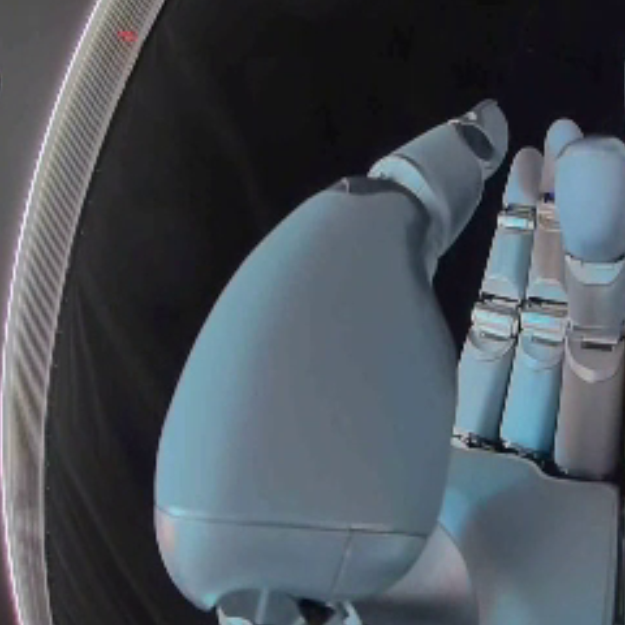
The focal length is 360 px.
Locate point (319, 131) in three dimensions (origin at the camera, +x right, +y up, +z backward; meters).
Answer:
(0.003, 0.271, -0.643)

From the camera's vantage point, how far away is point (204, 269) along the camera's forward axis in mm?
805

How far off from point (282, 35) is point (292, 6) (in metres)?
0.06

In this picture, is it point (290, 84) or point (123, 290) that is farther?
point (123, 290)

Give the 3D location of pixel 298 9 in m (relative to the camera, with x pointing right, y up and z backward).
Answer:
(-0.066, 0.536, -0.693)

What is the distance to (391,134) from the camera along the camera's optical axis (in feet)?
1.83

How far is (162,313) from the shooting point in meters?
0.88

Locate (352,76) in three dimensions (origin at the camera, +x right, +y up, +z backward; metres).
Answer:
(0.060, 0.352, -0.607)

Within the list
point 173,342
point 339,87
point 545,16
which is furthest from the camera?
point 173,342

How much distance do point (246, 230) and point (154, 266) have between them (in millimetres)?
329

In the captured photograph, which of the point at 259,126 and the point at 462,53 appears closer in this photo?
the point at 462,53

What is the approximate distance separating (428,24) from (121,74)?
1100 millimetres

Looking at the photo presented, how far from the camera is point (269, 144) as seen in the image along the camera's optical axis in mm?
710

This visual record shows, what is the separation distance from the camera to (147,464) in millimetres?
911

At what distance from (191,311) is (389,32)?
636mm

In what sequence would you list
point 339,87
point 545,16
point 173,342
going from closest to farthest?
point 545,16 → point 339,87 → point 173,342

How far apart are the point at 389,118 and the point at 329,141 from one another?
0.397 feet

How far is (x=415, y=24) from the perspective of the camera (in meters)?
0.54

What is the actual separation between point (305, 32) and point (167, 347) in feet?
2.17

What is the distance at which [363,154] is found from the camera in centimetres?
58.9

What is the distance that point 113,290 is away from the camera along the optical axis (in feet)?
3.34

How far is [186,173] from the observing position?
0.86 m
